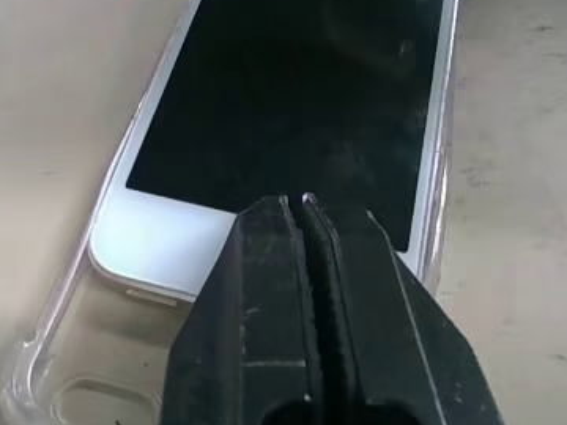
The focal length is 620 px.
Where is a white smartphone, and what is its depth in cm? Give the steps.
Location: (287, 126)
Edges: (160, 64), (445, 106)
Size in the image = √((445 − 160)² + (106 − 64)²) = 288 px
Physical size ≈ 5.8 cm
Depth = focal length × physical size ÷ size in the image = 620 × 5.8 ÷ 288 = 12.5 cm
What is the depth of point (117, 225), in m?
0.109
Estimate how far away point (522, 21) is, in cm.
14.2
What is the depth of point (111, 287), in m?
0.108
